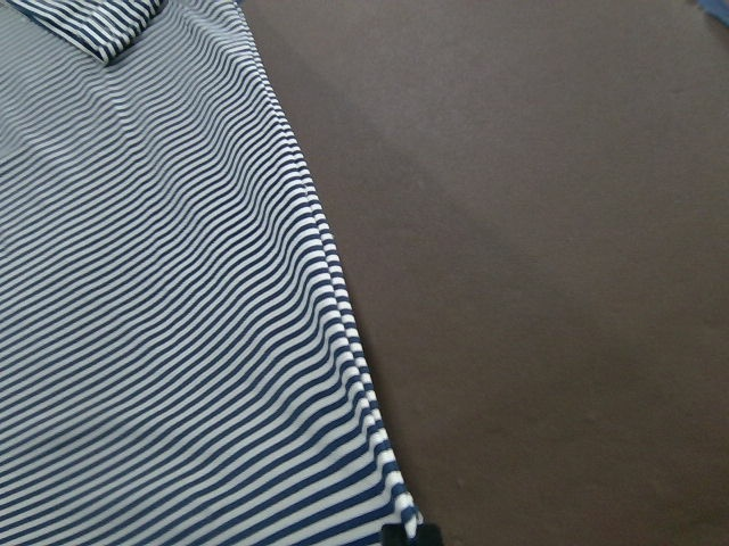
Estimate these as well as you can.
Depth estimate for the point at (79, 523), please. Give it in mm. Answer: 276
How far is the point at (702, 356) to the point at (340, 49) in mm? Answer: 280
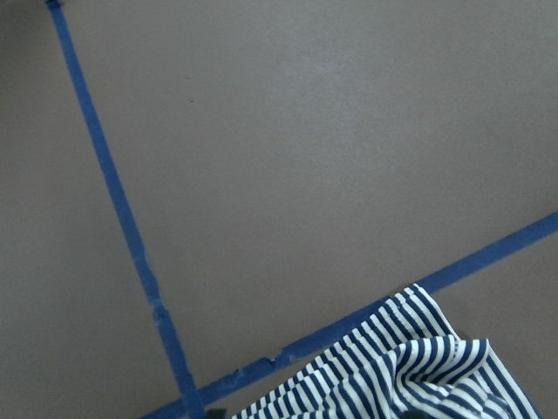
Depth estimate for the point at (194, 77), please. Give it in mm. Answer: 305
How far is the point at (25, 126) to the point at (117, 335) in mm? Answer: 185
